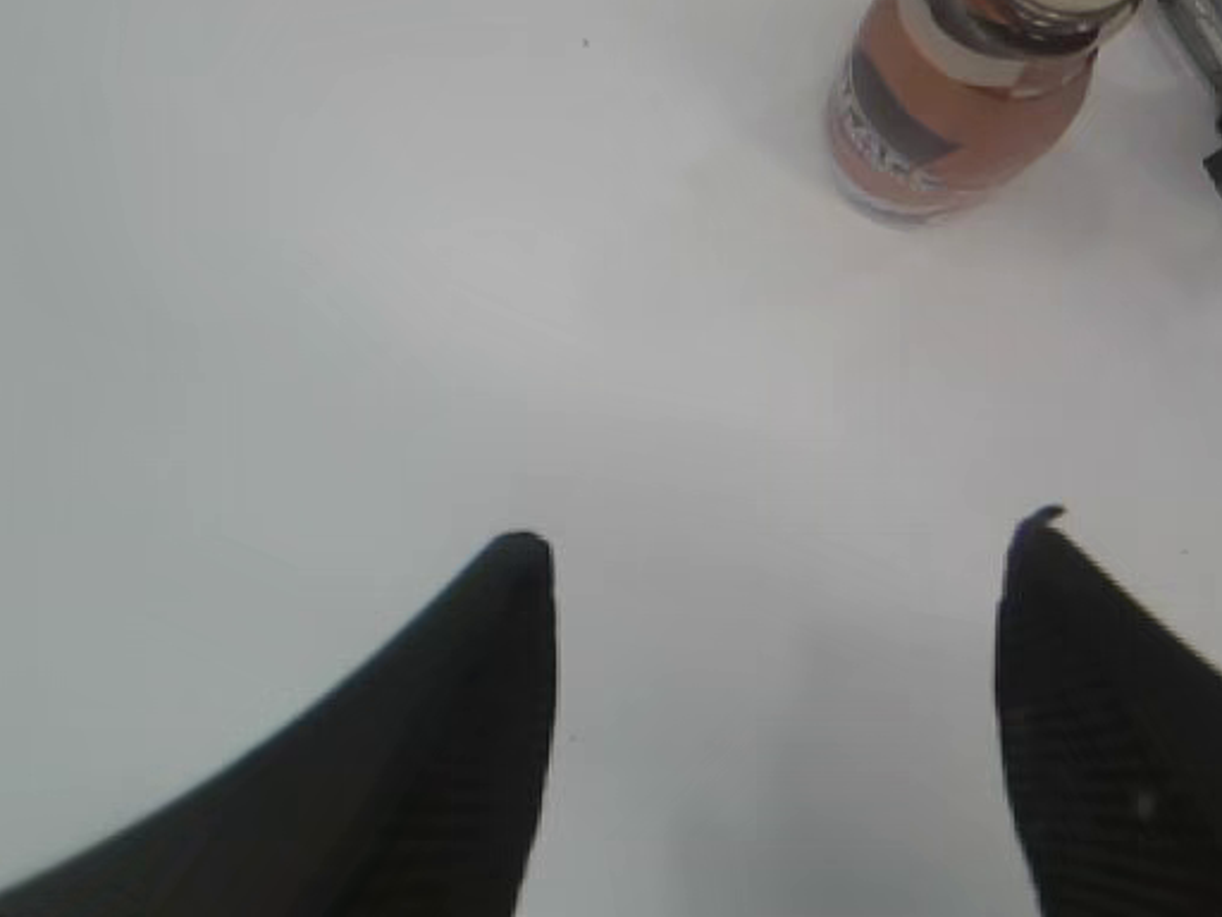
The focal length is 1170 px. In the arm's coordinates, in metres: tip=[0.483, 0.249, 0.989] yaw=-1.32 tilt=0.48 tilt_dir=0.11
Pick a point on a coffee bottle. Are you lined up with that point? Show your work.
Coffee bottle: pixel (984, 58)
Going straight down, the gripper lands at: (712, 495)
Offset right in the picture ≈ 0.050 m
Offset up in the picture ≈ 0.095 m
Picture right, in the arm's axes = (cos(yaw), sin(yaw)) = (cos(-1.32), sin(-1.32)) = (0.248, -0.969)
Picture up, in the arm's axes = (-sin(yaw), cos(yaw)) = (0.969, 0.248)
Move = offset right × picture right + offset up × picture up = 0.050 × (0.248, -0.969) + 0.095 × (0.969, 0.248) = (0.104, -0.025) m
New position = tip + move = (0.483, 0.249) + (0.104, -0.025) = (0.587, 0.224) m
Distance to move = √(0.104² + (-0.025)²) = 0.107 m
Lined up (within 0.02 m)? 0.107 ≥ 0.02, so no
